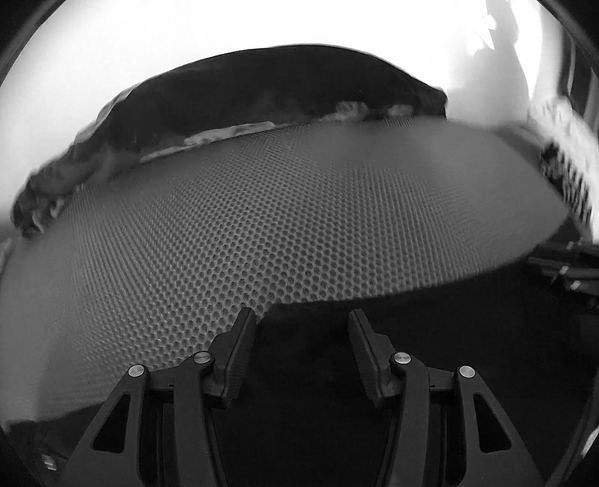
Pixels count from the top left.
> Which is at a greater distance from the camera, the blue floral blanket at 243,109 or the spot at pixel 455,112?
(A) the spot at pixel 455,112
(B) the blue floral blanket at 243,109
A
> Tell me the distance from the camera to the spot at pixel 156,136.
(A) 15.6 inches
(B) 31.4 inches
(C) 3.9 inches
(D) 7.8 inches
D
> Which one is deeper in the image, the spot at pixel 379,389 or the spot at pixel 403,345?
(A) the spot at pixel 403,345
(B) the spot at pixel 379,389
A
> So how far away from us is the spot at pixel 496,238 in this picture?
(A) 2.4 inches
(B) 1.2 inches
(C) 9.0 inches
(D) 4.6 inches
D
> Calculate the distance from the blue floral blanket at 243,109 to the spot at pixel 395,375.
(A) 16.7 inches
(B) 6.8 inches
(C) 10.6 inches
C
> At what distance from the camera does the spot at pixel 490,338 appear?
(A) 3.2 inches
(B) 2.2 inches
A
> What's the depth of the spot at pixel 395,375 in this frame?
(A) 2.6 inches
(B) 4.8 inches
A
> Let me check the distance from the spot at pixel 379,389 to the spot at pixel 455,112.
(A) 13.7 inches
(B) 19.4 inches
B
